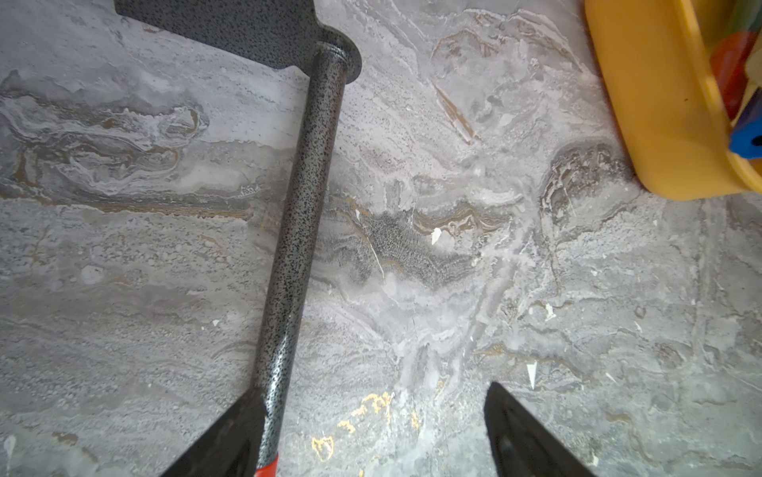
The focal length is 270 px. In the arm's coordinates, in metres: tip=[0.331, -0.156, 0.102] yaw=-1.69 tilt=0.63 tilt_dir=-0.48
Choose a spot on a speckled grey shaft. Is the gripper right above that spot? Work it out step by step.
Speckled grey shaft: at (303, 197)
Where the gripper would land: (342, 339)
Gap right in the picture ≈ -0.027 m
Gap up in the picture ≈ 0.080 m
Picture right, in the arm's axes = (cos(yaw), sin(yaw)) = (cos(-1.69), sin(-1.69)) = (-0.119, -0.993)
Picture up, in the arm's axes = (-sin(yaw), cos(yaw)) = (0.993, -0.119)
Move = gap right × picture right + gap up × picture up = -0.027 × (-0.119, -0.993) + 0.080 × (0.993, -0.119) = (0.083, 0.017) m
New position = tip + move = (0.331, -0.156) + (0.083, 0.017) = (0.414, -0.139) m
Length of the move = √(0.083² + 0.017²) = 0.085 m
Lined up (within 0.02 m)? 0.085 ≥ 0.02, so no
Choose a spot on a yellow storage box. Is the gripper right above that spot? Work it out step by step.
Yellow storage box: at (660, 103)
Where the gripper would land: (342, 339)
Gap right in the picture ≈ 0.245 m
Gap up in the picture ≈ 0.166 m
Picture right, in the arm's axes = (cos(yaw), sin(yaw)) = (cos(-1.69), sin(-1.69)) = (-0.119, -0.993)
Picture up, in the arm's axes = (-sin(yaw), cos(yaw)) = (0.993, -0.119)
Move = gap right × picture right + gap up × picture up = 0.245 × (-0.119, -0.993) + 0.166 × (0.993, -0.119) = (0.136, -0.263) m
New position = tip + move = (0.331, -0.156) + (0.136, -0.263) = (0.467, -0.419) m
Length of the move = √(0.136² + (-0.263)²) = 0.296 m
Lined up (within 0.02 m)? 0.296 ≥ 0.02, so no
